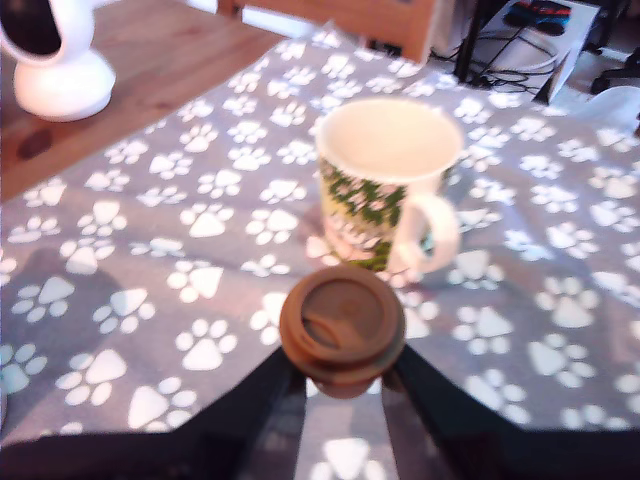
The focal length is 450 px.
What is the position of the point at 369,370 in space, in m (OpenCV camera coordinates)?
(0.011, 0.028, 0.099)

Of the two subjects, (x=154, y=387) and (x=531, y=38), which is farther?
(x=531, y=38)

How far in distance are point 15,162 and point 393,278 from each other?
296 mm

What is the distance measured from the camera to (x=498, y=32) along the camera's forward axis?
4.527ft

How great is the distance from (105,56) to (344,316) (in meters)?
0.475

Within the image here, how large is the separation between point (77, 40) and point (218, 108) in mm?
116

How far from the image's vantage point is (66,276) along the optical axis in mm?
269

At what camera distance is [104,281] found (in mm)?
267

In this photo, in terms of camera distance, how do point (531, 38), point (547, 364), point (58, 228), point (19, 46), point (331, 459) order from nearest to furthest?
point (331, 459), point (547, 364), point (58, 228), point (19, 46), point (531, 38)

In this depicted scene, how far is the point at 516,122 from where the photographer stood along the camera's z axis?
1.325ft

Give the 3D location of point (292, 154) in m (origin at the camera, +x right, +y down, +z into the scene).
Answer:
(-0.021, -0.068, 0.361)

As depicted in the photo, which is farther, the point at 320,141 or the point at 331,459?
the point at 320,141

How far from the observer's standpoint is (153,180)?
333mm

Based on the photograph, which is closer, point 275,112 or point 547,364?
point 547,364

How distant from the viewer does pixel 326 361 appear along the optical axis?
0.317 feet

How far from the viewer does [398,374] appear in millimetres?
102

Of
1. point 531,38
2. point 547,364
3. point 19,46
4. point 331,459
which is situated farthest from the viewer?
point 531,38

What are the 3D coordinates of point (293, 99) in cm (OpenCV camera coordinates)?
(-2.3, -12.9, 41.5)

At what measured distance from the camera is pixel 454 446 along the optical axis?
72 mm

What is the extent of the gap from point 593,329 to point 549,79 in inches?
49.24

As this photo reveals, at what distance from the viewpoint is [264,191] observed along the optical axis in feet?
1.082

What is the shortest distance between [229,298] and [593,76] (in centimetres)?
228.8

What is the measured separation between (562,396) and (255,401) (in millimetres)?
199
